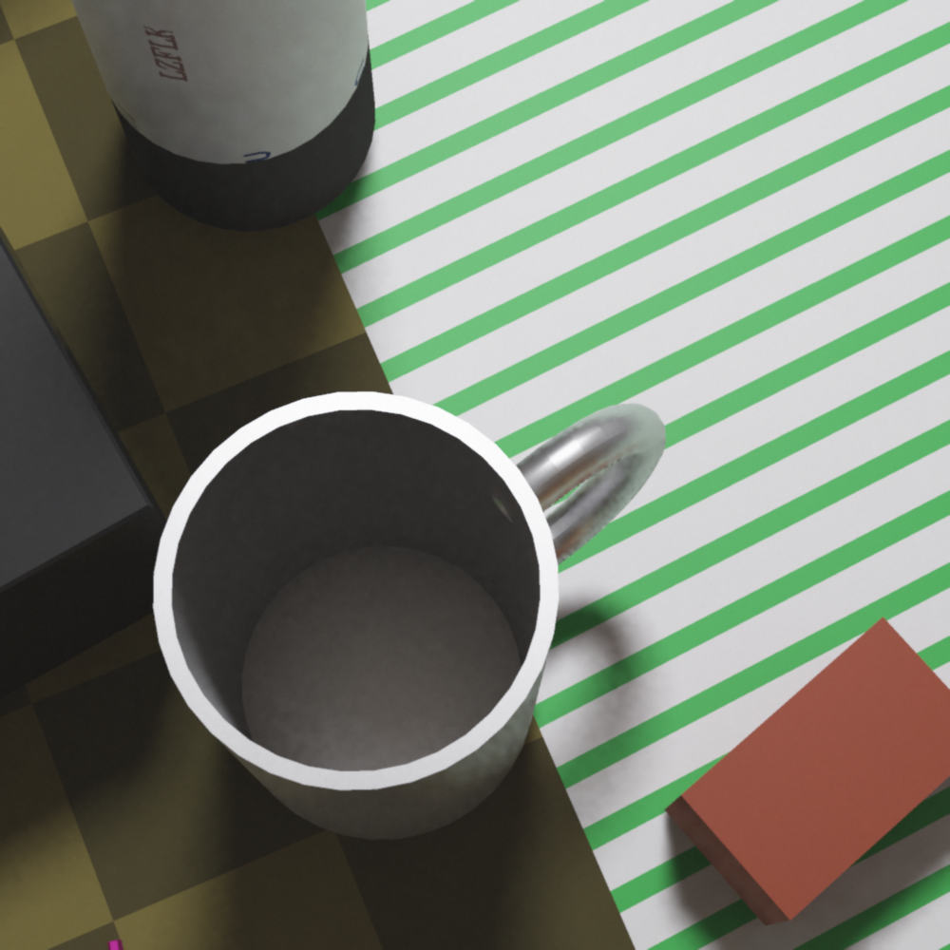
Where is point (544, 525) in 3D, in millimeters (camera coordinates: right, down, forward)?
(12, 9, 336)

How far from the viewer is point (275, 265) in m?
0.468

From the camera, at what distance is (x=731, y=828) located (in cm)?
40.2

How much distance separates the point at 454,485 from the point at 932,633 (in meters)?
0.134

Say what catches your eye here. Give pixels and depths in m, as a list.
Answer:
- block (823,776): 0.405 m

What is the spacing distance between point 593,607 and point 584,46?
139 mm

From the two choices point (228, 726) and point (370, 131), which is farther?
point (370, 131)

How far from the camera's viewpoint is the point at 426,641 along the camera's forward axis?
44.1cm

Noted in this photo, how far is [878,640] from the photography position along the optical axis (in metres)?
0.412

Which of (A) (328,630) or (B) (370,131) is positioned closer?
(A) (328,630)

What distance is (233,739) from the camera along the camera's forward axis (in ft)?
1.070

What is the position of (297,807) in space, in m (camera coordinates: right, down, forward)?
(-0.035, 0.066, 0.395)

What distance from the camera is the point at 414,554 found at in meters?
0.446

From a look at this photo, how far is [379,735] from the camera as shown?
0.436 m

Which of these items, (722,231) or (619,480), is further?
(722,231)

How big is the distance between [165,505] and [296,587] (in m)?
0.037

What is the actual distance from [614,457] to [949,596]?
0.413 feet

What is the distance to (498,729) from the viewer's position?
327 mm
